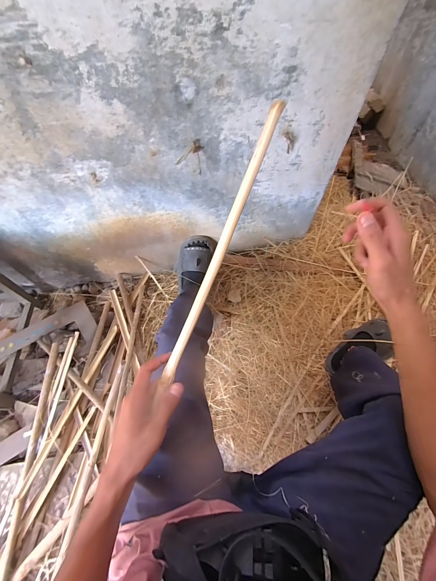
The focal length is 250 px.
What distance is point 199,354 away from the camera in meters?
0.598

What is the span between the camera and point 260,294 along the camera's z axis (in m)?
1.002

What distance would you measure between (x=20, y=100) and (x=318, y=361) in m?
1.050

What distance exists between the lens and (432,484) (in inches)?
12.54

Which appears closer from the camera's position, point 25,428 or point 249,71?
point 249,71

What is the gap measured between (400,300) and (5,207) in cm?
93.0

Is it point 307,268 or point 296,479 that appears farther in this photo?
point 307,268

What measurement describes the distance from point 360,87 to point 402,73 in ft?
3.478

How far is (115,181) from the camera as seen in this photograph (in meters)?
0.690

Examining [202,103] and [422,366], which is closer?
[422,366]

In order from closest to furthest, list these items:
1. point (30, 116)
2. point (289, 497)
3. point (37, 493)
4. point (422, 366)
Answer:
point (422, 366)
point (289, 497)
point (30, 116)
point (37, 493)

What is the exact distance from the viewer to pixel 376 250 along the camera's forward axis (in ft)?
0.984

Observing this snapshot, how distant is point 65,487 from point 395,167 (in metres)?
1.981

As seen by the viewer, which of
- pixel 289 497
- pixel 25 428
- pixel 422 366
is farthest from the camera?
pixel 25 428

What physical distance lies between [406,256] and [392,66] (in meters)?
1.614

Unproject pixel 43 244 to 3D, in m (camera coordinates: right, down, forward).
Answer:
(-0.605, -0.160, 0.871)

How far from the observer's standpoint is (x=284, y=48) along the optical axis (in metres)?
0.491

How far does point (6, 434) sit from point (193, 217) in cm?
97.4

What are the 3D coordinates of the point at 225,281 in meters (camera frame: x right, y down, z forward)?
(0.031, -0.036, 1.031)

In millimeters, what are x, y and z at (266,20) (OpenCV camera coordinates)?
(85, -477, 443)

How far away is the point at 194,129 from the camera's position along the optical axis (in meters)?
0.604

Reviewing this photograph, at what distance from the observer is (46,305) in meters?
1.088

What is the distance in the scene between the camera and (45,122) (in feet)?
1.738
